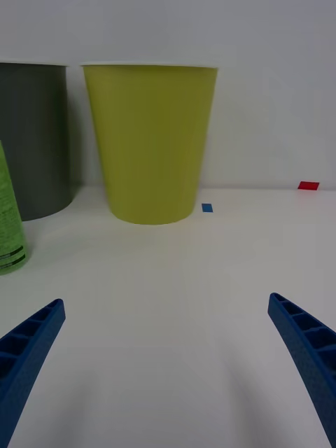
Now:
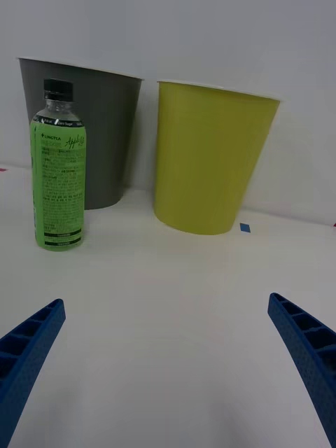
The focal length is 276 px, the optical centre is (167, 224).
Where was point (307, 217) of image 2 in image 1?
[270, 184]
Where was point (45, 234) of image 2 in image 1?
out of view
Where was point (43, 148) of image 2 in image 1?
out of view
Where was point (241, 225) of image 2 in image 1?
[203, 205]
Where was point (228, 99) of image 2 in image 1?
[159, 75]
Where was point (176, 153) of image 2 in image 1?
[116, 143]
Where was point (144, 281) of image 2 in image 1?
[100, 290]
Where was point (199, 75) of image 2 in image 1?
[131, 51]
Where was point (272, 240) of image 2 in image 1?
[236, 216]
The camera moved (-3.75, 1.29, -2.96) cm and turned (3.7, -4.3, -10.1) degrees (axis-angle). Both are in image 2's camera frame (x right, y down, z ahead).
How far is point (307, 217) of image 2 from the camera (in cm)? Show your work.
Match in image 1: (270, 184)
Lens distortion: small
Corrected for the turn = (270, 184) rotated by (-3.7, 4.3, 10.1) degrees = (298, 222)
Disparity in x = 298 - 307 = -9 px, too small to triangulate
Estimated depth ≈ 62.8 cm
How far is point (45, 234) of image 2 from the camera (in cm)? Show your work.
Match in image 1: out of view, so can't triangulate
Estimated depth ≈ 34.9 cm
